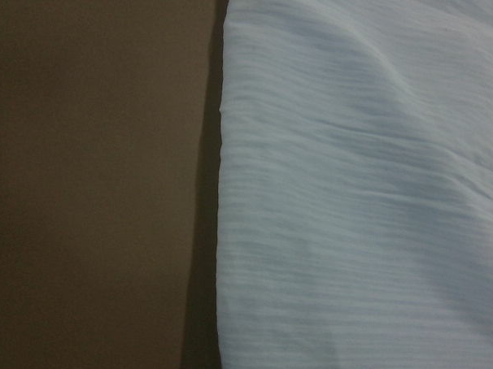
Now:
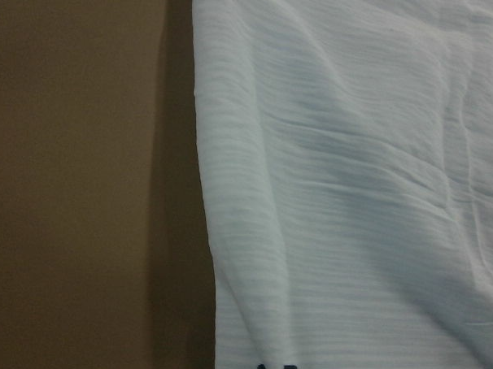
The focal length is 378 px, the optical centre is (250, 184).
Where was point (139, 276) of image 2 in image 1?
[193, 296]
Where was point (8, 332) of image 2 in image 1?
[57, 358]
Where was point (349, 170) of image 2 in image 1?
[409, 179]
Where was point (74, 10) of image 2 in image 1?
[120, 13]
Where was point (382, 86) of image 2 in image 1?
[440, 89]
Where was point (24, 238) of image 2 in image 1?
[73, 256]
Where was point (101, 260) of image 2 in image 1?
[153, 279]
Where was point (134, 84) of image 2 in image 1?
[183, 90]
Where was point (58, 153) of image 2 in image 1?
[106, 164]
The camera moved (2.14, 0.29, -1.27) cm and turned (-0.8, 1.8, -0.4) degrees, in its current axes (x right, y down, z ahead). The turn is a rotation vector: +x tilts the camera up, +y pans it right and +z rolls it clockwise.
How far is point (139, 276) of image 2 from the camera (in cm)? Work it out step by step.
Match in image 1: (193, 296)
Lens distortion: small
Without the rotation = (193, 296) rotated by (0.8, -1.8, 0.4) degrees = (180, 290)
Shift in x = 180 − 139 = 41 px
Pixels from centre = 180 − 250 = -70 px
Depth = (focal length × move right − pixels from centre × move ahead) / shift = (378 × 2.14 − (-70) × (-1.27)) / 41 = (808.92 − 88.9) / 41 = 720.02 / 41 = 17.6 cm
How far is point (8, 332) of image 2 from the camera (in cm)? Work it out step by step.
Match in image 1: (57, 358)
Lens distortion: small
Without the rotation = (57, 358) rotated by (0.8, -1.8, 0.4) degrees = (42, 353)
Shift in x = 42 − 8 = 34 px
Pixels from centre = 42 − 250 = -208 px
Depth = (focal length × move right − pixels from centre × move ahead) / shift = (378 × 2.14 − (-208) × (-1.27)) / 34 = (808.92 − 264.16) / 34 = 544.76 / 34 = 16.0 cm
